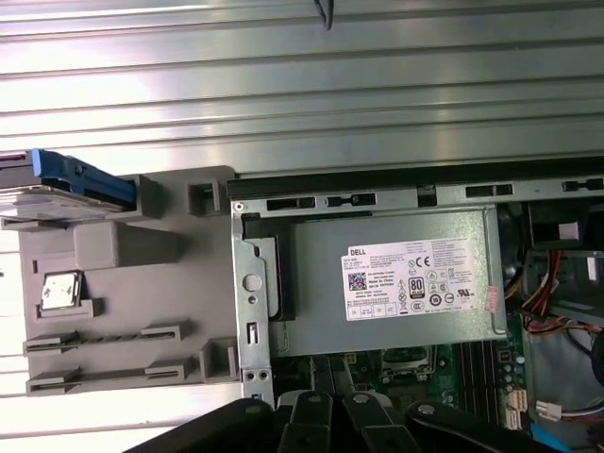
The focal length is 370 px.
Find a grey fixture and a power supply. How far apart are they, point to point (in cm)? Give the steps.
Grey fixture: pixel (132, 310), depth ≈ 36.4 cm
Power supply: pixel (396, 275), depth ≈ 21.6 cm
Offset in the image plane ≈ 22.7 cm
Depth offset = 36.4 − 21.6 = 14.8 cm
Straight-line distance = √(offset in the image plane² + depth offset²) = √(22.7² + 14.8²) = 27.1 cm
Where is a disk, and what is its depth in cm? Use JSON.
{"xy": [46, 200], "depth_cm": 25.5}
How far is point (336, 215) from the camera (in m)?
0.21
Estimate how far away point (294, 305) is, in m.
0.21
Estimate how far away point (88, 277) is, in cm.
36.5
